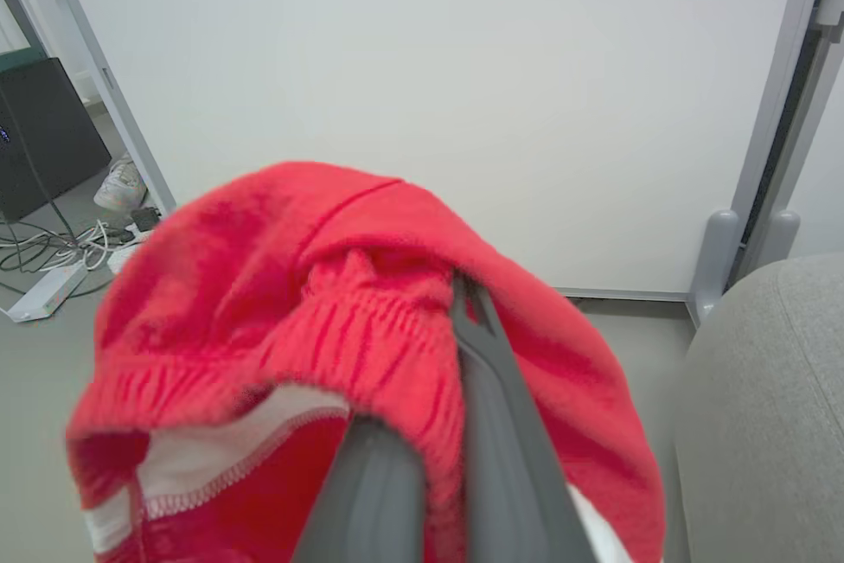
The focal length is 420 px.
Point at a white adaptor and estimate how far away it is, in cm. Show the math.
Pixel: (51, 291)
Edge pixels: (20, 322), (80, 261)
Span in the image = √((80 − 20)² + (322 − 261)²) = 86 px
True span ≈ 20.9 cm
Depth = focal length × true span ÷ span in the image = 420 × 20.9 ÷ 86 = 102.1 cm
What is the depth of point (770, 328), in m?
0.33
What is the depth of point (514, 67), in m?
0.55
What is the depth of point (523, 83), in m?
0.56
